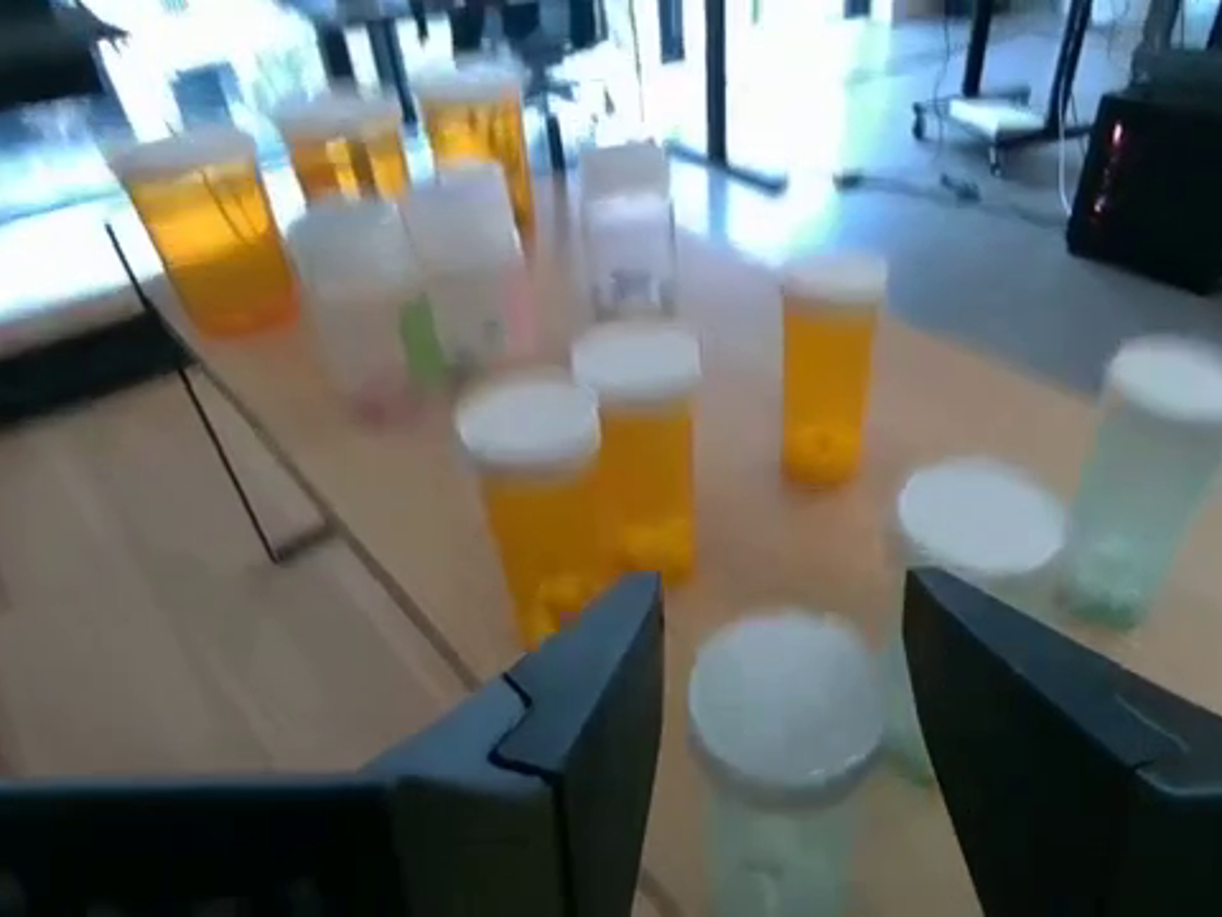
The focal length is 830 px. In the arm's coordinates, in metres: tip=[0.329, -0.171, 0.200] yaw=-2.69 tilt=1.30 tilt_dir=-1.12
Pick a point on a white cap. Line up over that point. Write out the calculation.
White cap: at (785, 704)
Spot straight below the gripper: (799, 620)
Gap right in the image ≈ -0.003 m
Gap up in the image ≈ -0.013 m
Image right, in the arm's axes = (cos(yaw), sin(yaw)) = (cos(-2.69), sin(-2.69)) = (-0.900, -0.436)
Image up, in the arm's axes = (-sin(yaw), cos(yaw)) = (0.436, -0.900)
Move = gap right × image right + gap up × image up = -0.003 × (-0.900, -0.436) + (-0.013) × (0.436, -0.900) = (-0.003, 0.013) m
Goal = tip + move = (0.329, -0.171) + (-0.003, 0.013) = (0.326, -0.158) m
Length of the move = √((-0.003)² + 0.013²) = 0.013 m
Lined up to begin with (within 0.02 m)? 0.013 < 0.02, so yes
